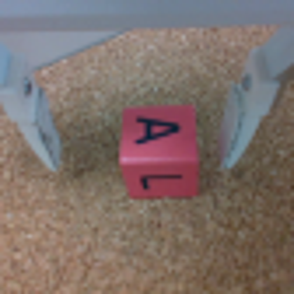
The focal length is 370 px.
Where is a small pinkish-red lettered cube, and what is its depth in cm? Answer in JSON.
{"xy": [162, 152], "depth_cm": 16.7}
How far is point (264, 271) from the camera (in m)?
0.17
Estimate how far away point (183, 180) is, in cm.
17.9
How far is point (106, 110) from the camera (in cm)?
23.3
